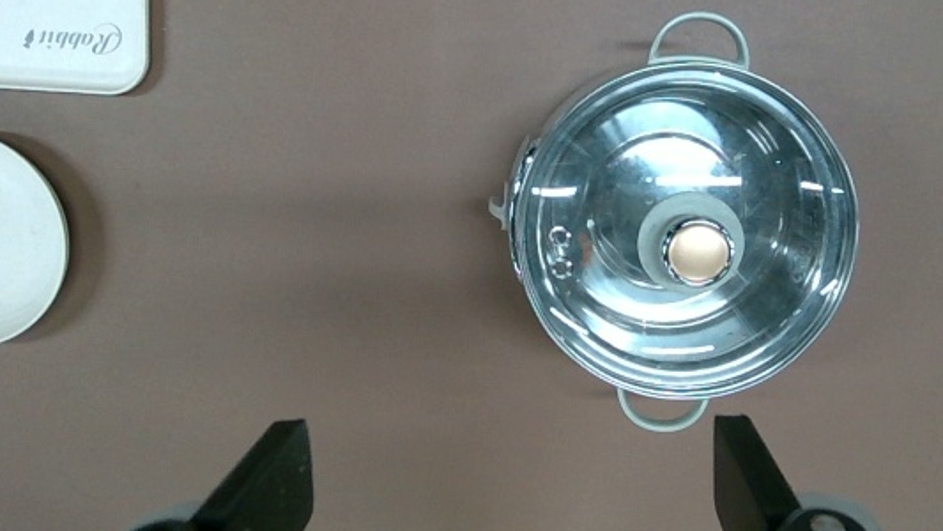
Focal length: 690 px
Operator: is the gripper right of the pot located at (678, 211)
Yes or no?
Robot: No
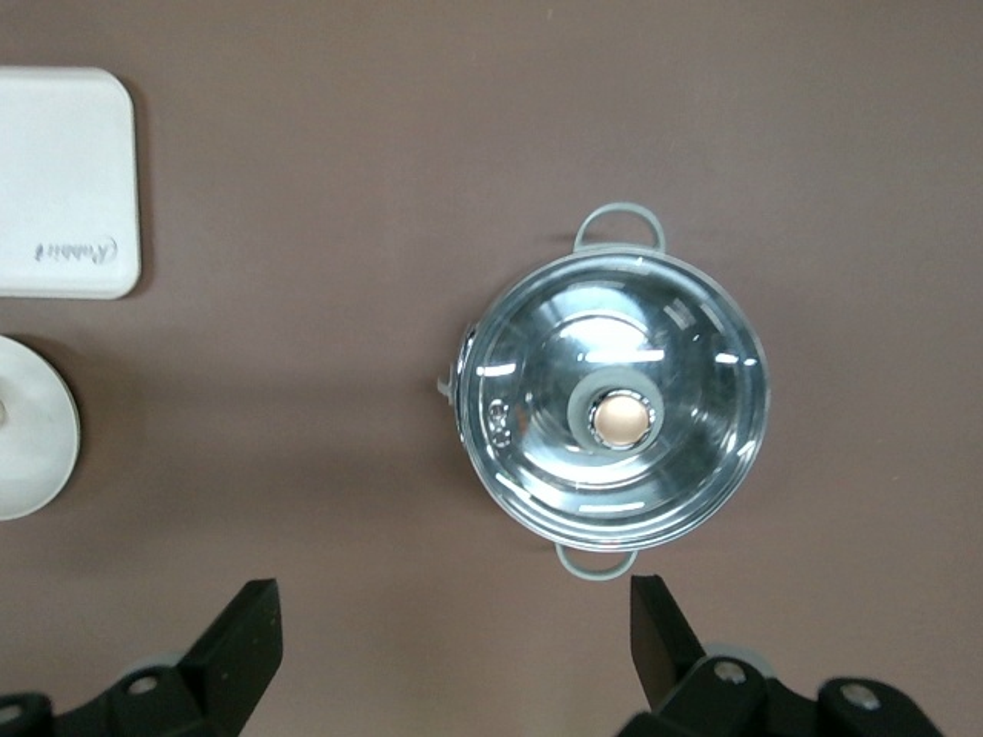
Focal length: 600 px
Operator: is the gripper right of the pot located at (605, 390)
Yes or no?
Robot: No
